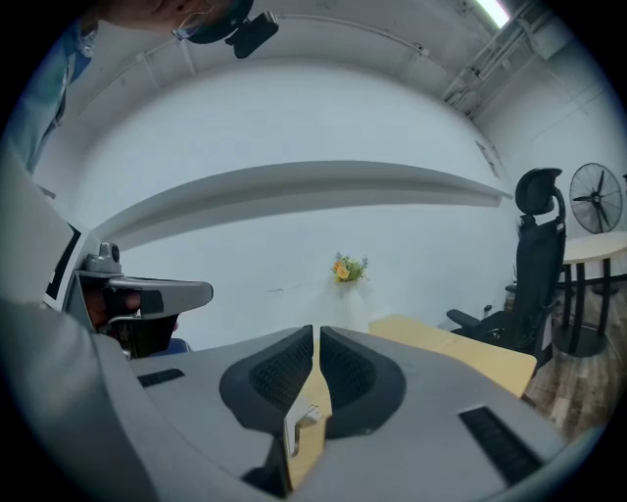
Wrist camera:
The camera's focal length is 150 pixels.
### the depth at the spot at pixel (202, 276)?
~600 millimeters.

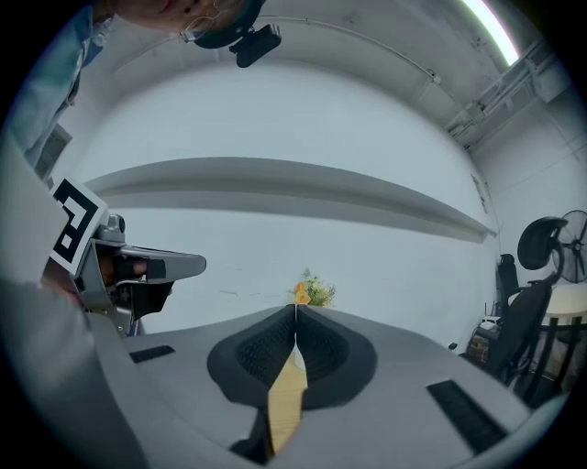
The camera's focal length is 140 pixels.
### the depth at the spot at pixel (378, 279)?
~626 millimeters.

